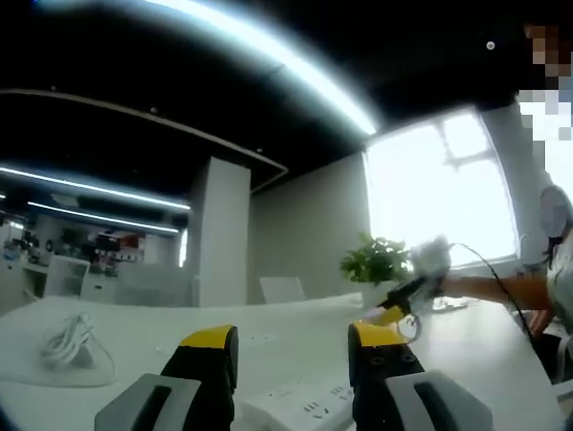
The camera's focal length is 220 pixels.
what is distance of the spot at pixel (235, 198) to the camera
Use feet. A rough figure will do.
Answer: 10
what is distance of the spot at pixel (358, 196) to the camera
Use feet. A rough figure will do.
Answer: 9
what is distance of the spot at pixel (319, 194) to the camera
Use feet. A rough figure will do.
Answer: 10
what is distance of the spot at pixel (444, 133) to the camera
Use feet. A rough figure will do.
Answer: 6
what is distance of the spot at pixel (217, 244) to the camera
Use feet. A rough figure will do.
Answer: 9
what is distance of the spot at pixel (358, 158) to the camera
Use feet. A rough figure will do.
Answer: 9
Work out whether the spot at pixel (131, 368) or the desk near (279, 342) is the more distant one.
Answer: desk near (279, 342)
